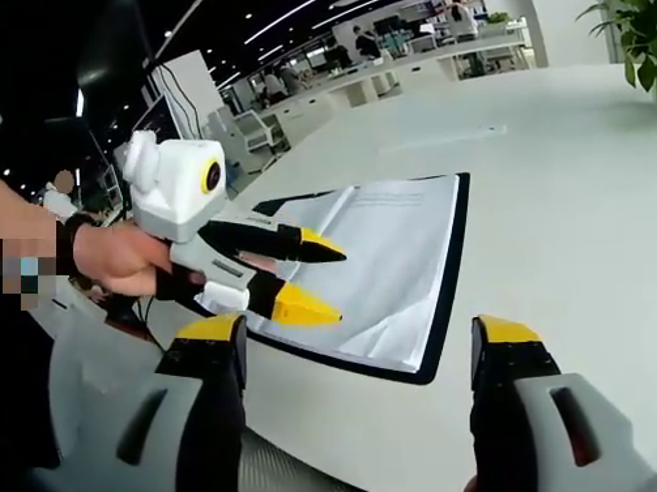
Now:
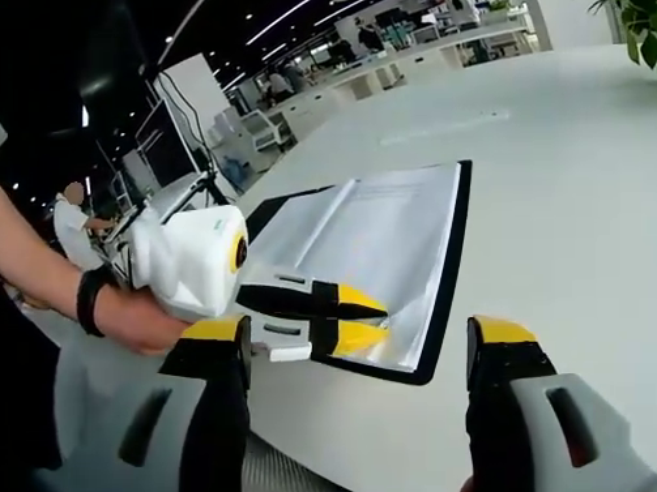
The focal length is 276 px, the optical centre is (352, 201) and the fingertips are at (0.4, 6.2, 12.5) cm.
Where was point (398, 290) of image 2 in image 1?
[399, 293]
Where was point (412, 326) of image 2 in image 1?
[413, 328]
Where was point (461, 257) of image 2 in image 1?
[460, 264]
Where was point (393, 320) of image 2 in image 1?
[394, 321]
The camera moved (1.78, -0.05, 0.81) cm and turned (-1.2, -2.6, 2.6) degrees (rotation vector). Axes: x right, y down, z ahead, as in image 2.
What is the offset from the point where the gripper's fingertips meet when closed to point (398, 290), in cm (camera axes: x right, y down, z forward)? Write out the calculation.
Same point in image 1: (399, 293)
Lens distortion: small
With the camera's turn undone = (399, 293) rotated by (1.2, 2.6, -2.6) degrees = (416, 285)
Shift in x = 416 − 398 = 18 px
Pixels from centre = 416 − 352 = 64 px
Depth = (focal length × move right − pixels from centre × move ahead) ÷ shift = (276 × 1.78 − 64 × 0.81) ÷ 18 = (491.28 − 51.84) ÷ 18 = 439.44 ÷ 18 = 24.4 cm
Right of the camera ≈ 4.3 cm
Down from the camera ≈ 8.2 cm
From the fingertips = (right, down, depth) − fingertips = (4.3, 8.2, 24.4) − (0.4, 6.2, 12.5) = (3.9, 2.0, 11.9) cm
If I closed now, would that point be between the fingertips? no
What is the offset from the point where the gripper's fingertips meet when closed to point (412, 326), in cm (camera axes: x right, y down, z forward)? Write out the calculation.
Same point in image 1: (413, 328)
Lens distortion: too large to triangulate
Depth ≈ 20.2 cm
Right of the camera ≈ 4.7 cm
Down from the camera ≈ 10.0 cm
From the fingertips = (right, down, depth) − fingertips = (4.7, 10.0, 20.2) − (0.4, 6.2, 12.5) = (4.3, 3.8, 7.7) cm
If I closed now, would that point be between the fingertips? no
